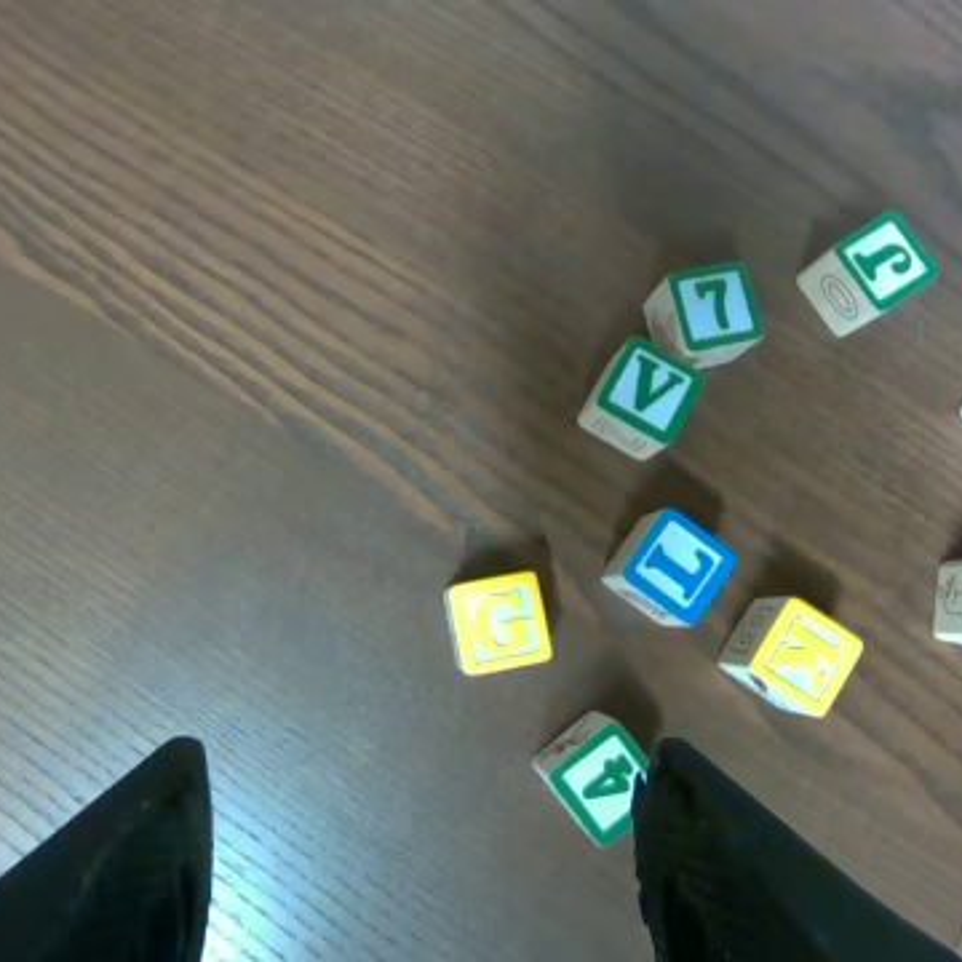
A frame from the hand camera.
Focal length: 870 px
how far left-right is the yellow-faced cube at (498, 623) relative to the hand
right by 27 mm
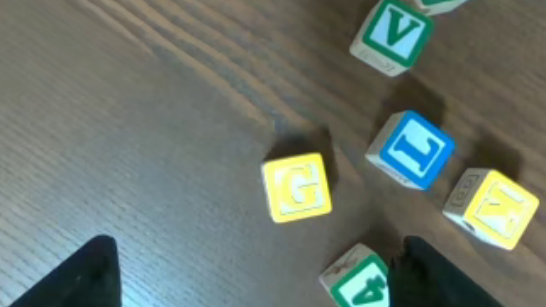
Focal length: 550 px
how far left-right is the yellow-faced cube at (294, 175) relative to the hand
right by 21 mm
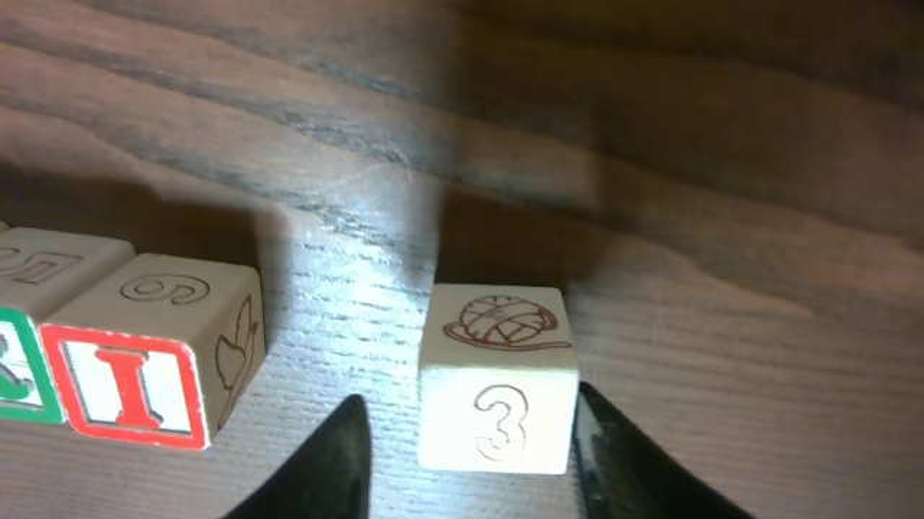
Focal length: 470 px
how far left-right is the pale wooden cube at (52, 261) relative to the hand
left by 88 mm
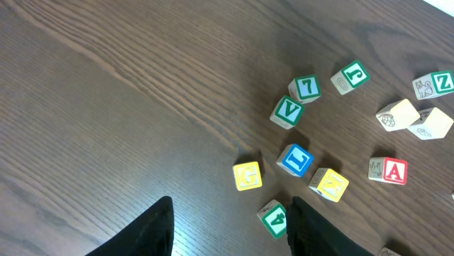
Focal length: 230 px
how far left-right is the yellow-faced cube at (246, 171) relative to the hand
right by 21 mm
